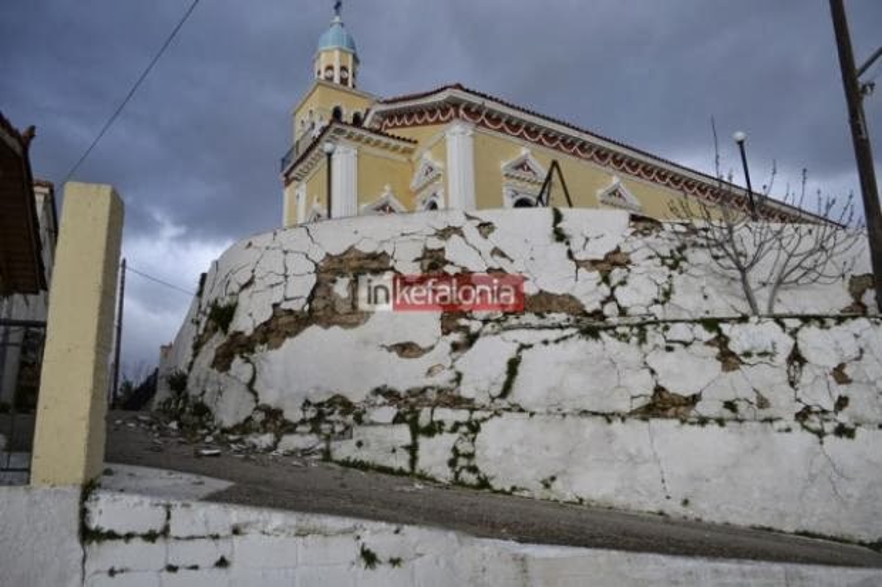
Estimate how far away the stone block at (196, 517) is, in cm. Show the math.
Edges: (169, 523), (230, 524)
True size ≈ 29.6 cm
Apparent size = √((230 - 169)² + (524 - 523)²) = 61 px
Focal length ≈ 610 px
Depth = focal length · true size / apparent size = 610 · 29.6 / 61 = 296.0 cm
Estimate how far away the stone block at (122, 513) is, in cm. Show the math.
Edges: (86, 505), (167, 516)
True size ≈ 38.9 cm
Apparent size = √((167 - 86)² + (516 - 505)²) = 82 px
Depth = focal length · true size / apparent size = 610 · 38.9 / 82 = 289.4 cm
